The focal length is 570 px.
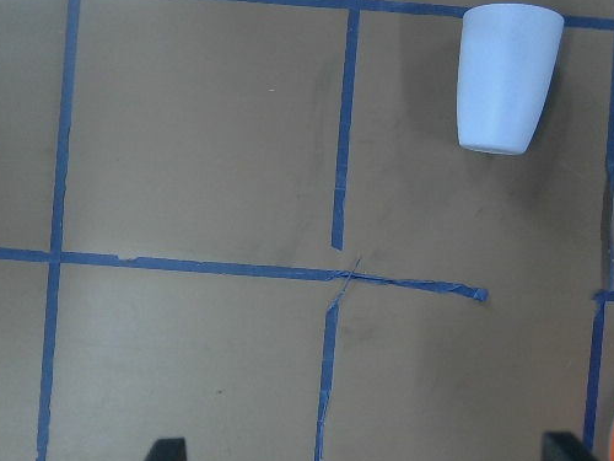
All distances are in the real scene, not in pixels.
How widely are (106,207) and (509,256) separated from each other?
1.175 feet

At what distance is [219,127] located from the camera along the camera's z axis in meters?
0.505

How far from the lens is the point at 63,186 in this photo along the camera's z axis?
506mm

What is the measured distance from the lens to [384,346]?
504 mm

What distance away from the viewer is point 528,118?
451mm

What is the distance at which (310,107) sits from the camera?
0.504 meters

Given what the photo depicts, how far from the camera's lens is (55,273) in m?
0.507

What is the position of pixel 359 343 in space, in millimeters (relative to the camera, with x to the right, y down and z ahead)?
(46, 100, 504)

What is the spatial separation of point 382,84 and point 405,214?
116mm

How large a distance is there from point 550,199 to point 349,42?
8.90 inches

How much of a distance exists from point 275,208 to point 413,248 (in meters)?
0.127

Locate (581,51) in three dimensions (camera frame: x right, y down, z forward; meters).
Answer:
(0.243, -0.159, 0.504)

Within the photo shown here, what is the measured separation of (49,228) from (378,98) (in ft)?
1.019

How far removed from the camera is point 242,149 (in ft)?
1.656

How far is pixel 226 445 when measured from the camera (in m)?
0.503

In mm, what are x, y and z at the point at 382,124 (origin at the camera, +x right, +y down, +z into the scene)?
(67, -93, 505)

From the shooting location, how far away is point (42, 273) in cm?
50.6

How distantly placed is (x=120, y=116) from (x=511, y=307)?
1.258 ft
